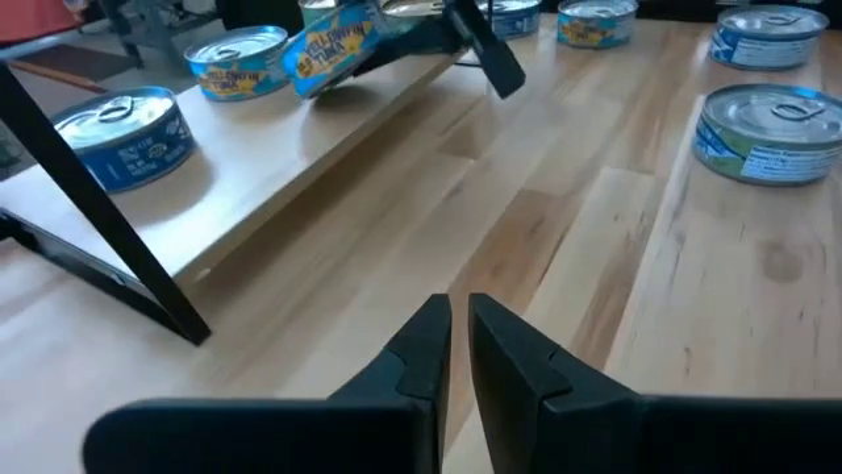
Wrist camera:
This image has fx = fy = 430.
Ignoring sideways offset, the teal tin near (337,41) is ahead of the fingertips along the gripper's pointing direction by 0.21 m.
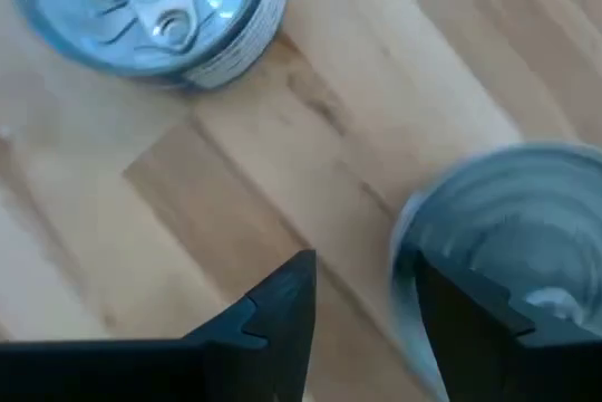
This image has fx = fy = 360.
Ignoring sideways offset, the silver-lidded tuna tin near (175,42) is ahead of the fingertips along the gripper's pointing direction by 0.03 m.
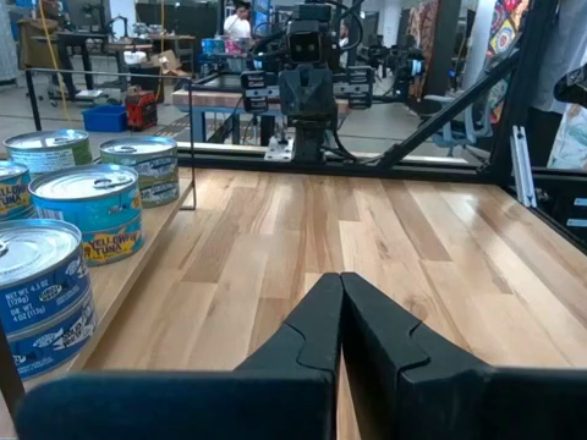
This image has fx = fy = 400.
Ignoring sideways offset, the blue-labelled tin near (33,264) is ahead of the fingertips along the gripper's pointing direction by 0.10 m.
